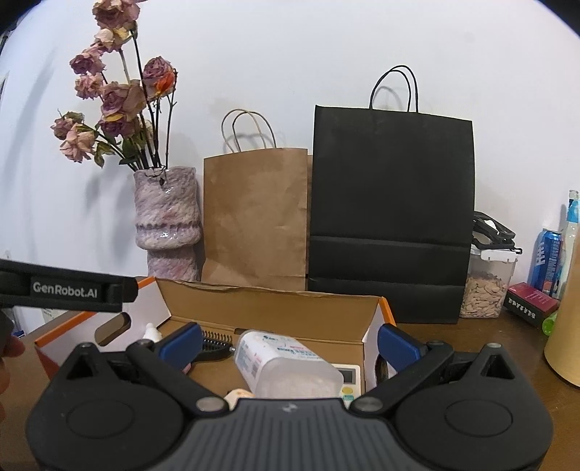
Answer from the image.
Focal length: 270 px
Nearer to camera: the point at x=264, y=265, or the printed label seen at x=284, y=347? The printed label seen at x=284, y=347, I think.
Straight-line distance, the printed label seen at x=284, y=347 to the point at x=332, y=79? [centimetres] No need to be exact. I'd say 47 cm.
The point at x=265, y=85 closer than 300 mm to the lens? No.
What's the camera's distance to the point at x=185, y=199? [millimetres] The depth is 450 mm.
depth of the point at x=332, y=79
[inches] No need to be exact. Depth: 16 in.
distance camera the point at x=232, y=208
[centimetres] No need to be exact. 46 cm, roughly.
